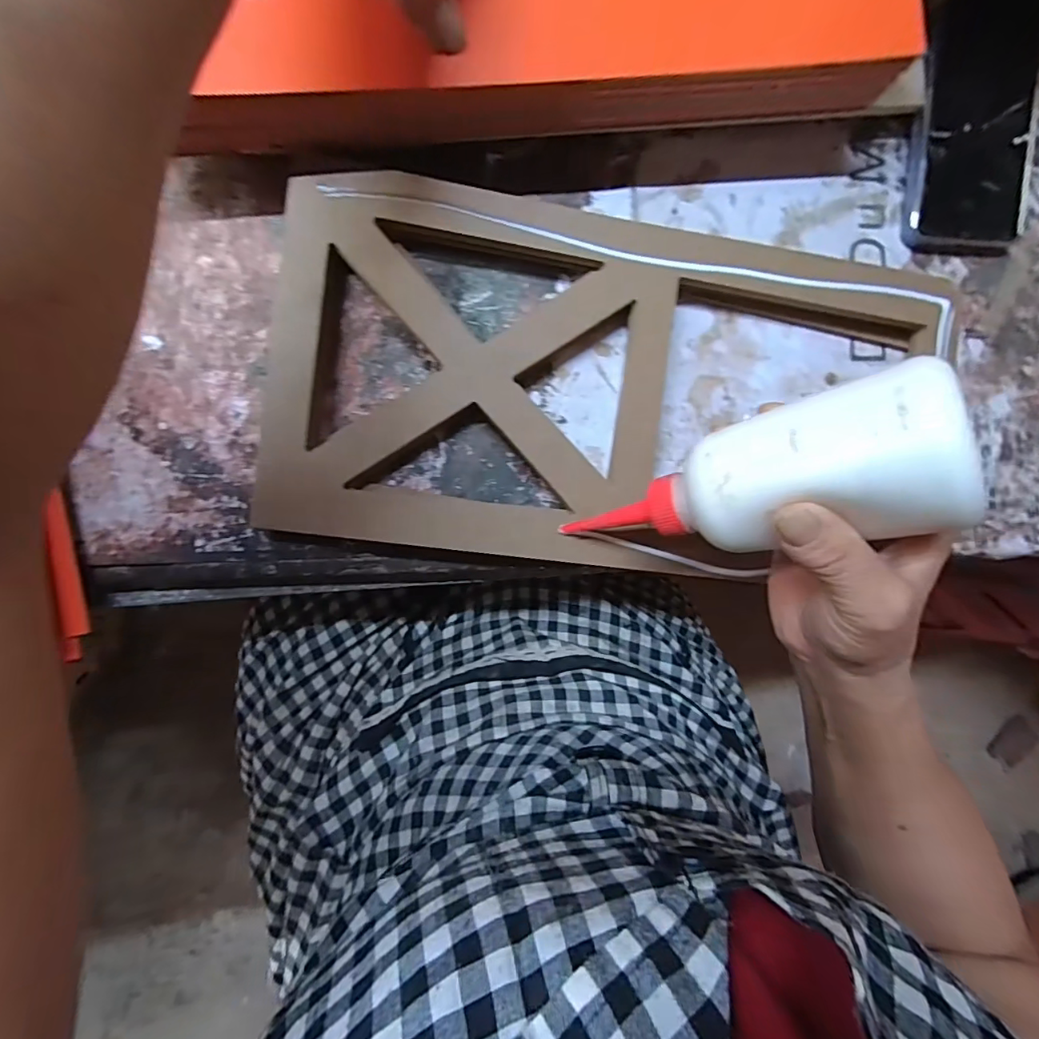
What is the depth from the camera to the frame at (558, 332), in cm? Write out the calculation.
Opposite edges: (280, 265), (955, 345)
Real span parallel to the image plane ≈ 39.5 cm
Apparent span = sqrt((955 - 280)^2 + (345 - 265)^2) = 680 px
Focal length ≈ 510 px
Distance = focal length * real span / apparent span = 510 * 39.5 / 680 = 29.6 cm
